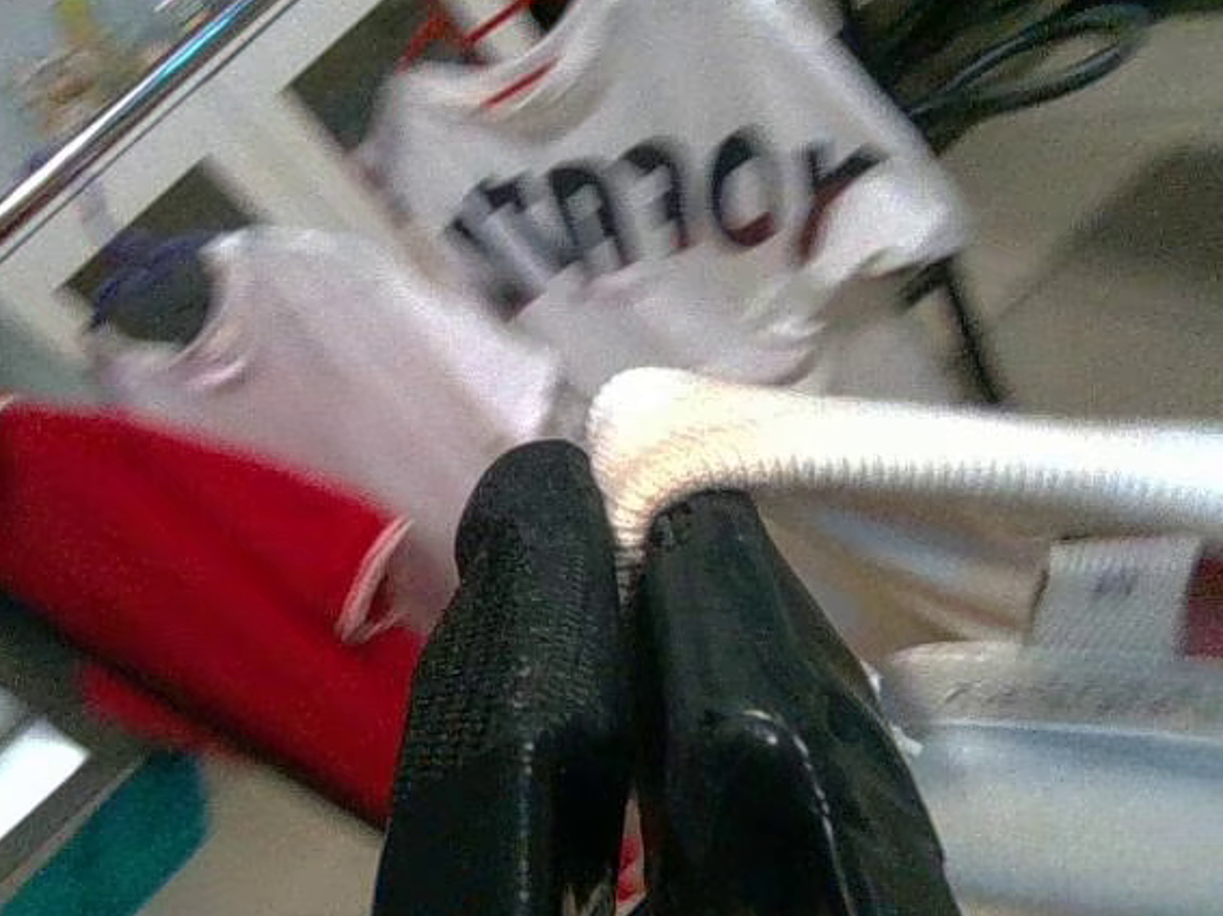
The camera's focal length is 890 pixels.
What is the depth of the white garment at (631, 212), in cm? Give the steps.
Actual size ≈ 34.6 cm
Opposite edges: (506, 312), (840, 48)
Size in pixels = sqrt((840 - 506)^2 + (312 - 48)^2) = 426 px
Distance from the camera = focal length * actual size / size in pixels = 890 * 34.6 / 426 = 72.3 cm
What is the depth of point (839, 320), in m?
0.724
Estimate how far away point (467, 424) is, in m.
0.607
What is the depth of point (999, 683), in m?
0.106
